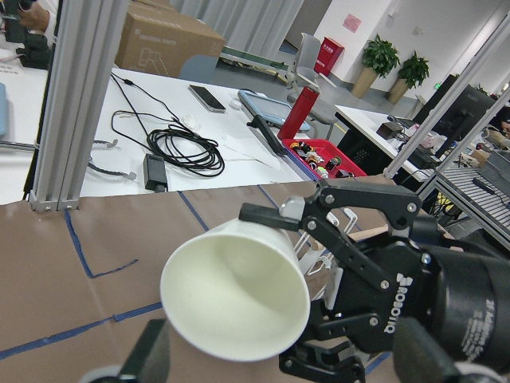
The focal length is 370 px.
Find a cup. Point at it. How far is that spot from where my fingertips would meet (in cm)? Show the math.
Where the fingertips would meet: at (285, 325), depth: about 16.0 cm
Cup: at (234, 290), depth: about 27.0 cm
Forward = object depth - fingertip depth = 27.0 - 16.0 = 11.0 cm
Right of the fingertips: about -2.9 cm
Down from the fingertips: about 1.4 cm
Distance = sqrt(forward^2 + right^2 + down^2) = sqrt(11.0^2 + (-2.9)^2 + 1.4^2) = 11.5 cm
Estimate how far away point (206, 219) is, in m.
0.74
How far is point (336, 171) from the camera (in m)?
1.36
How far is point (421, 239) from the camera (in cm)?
26.2
